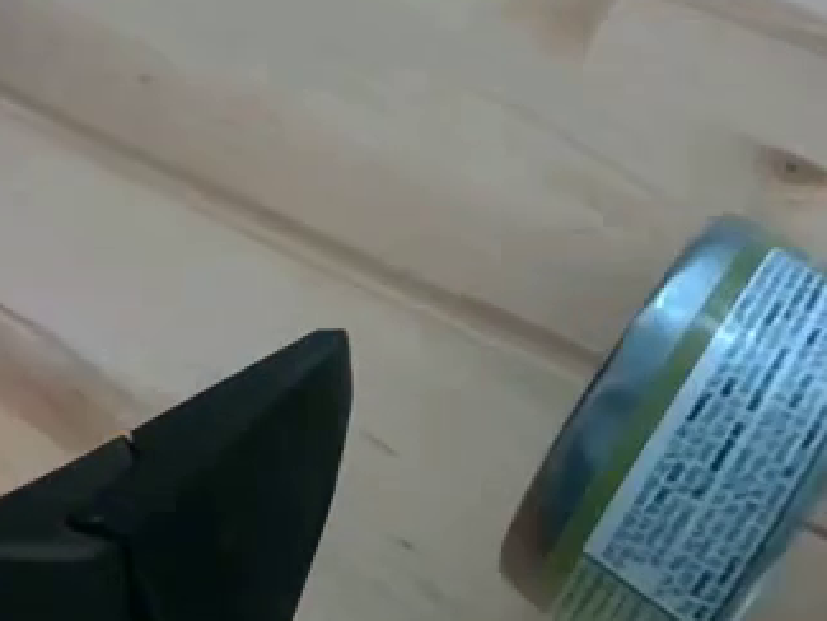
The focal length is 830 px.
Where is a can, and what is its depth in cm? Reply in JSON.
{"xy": [708, 446], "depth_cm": 12.2}
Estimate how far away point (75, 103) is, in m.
0.250
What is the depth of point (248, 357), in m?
0.218
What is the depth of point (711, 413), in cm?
12.3
